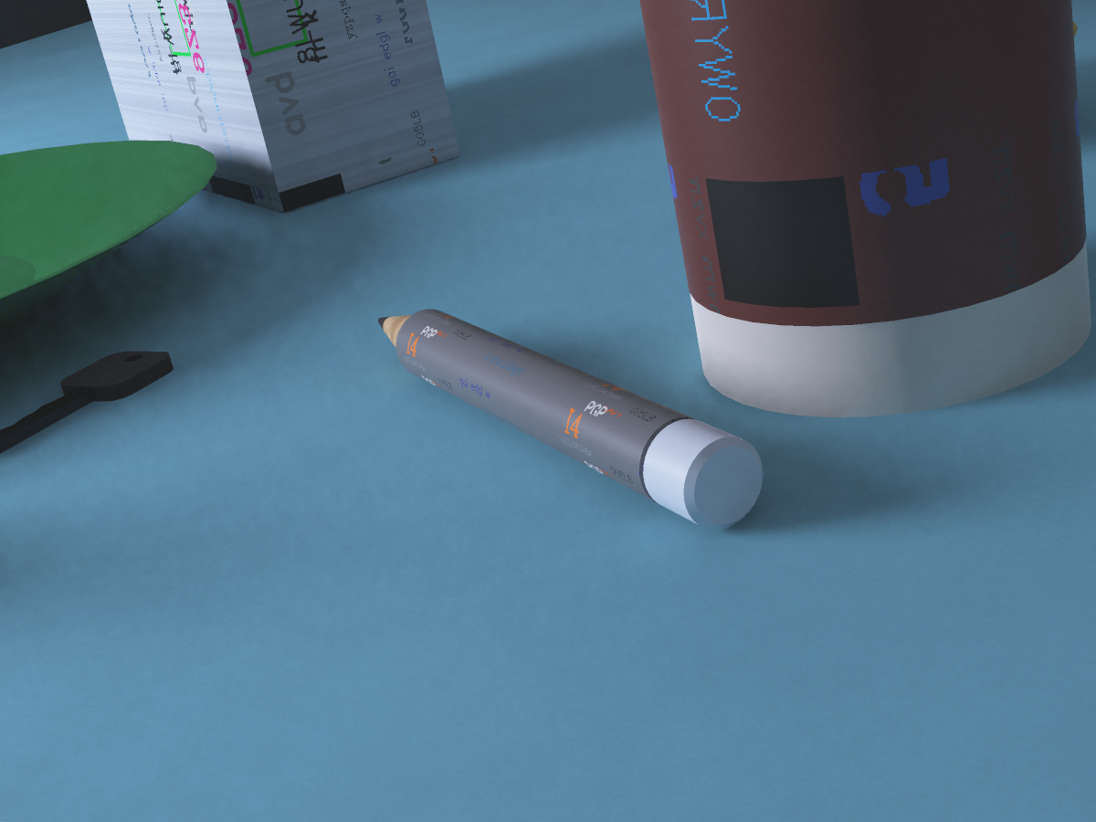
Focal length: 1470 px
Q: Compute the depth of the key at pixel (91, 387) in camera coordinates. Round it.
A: 30 centimetres or so.
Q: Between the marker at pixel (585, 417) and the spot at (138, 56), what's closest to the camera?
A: Closer: the marker at pixel (585, 417)
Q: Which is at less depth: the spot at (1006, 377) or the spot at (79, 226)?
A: The spot at (1006, 377) is the nearer one.
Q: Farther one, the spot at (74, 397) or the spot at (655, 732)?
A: The spot at (74, 397) is the more distant one.
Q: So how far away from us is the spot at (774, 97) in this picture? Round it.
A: Around 21 centimetres.
